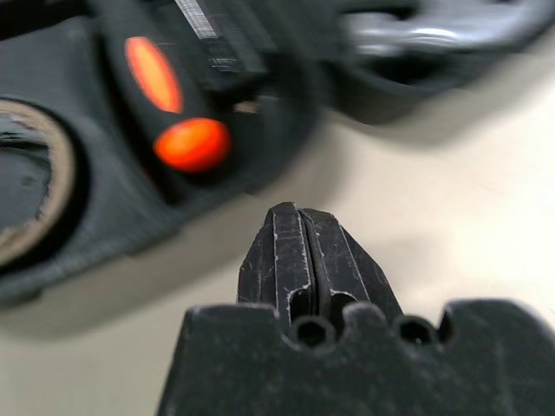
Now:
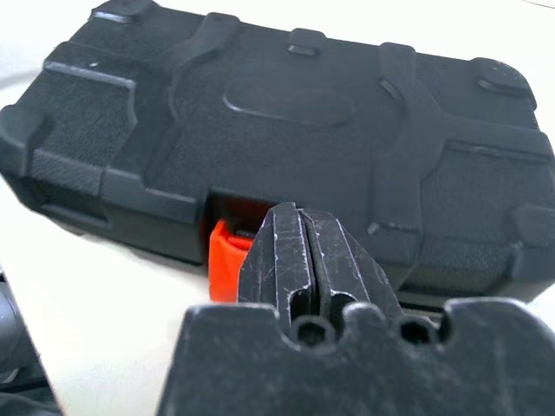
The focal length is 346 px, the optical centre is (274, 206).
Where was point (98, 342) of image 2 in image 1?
out of view
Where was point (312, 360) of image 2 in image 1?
on the gripper
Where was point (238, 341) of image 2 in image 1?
on the gripper
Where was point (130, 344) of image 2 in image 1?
out of view
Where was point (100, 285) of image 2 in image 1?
out of view
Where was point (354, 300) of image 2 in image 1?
on the gripper
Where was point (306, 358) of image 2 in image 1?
on the gripper
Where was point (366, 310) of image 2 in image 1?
on the gripper
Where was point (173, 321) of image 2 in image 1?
out of view
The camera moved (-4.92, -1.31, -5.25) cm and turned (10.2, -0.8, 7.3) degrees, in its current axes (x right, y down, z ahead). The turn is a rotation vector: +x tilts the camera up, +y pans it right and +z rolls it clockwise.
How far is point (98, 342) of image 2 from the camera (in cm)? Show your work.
Match in image 1: out of view, so can't triangulate
Estimated depth ~ 15.2 cm
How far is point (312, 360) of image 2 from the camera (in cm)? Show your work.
Match in image 1: it moves with the camera, so can't triangulate
Estimated depth ~ 4.6 cm
